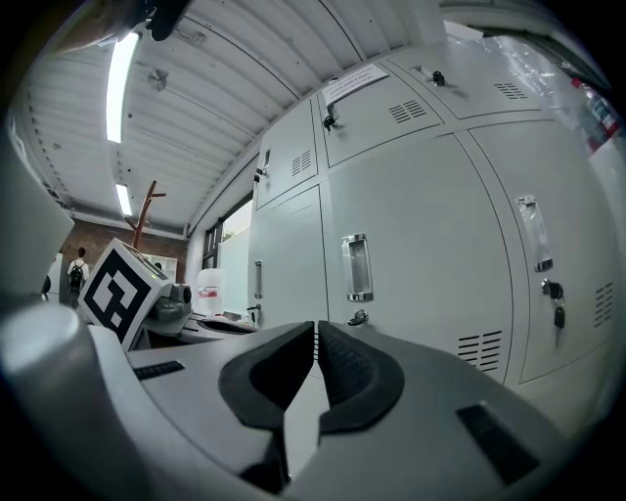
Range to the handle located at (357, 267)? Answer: 23.8 centimetres
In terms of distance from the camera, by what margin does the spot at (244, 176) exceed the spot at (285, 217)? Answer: 141.9 centimetres
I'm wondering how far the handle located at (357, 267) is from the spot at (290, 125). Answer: 57.4 centimetres
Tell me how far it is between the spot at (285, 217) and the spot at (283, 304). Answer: 21.5 centimetres
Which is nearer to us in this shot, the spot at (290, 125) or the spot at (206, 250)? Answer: The spot at (290, 125)
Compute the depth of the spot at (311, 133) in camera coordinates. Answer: 37.6 centimetres
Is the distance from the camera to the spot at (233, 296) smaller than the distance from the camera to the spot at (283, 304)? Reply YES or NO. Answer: NO
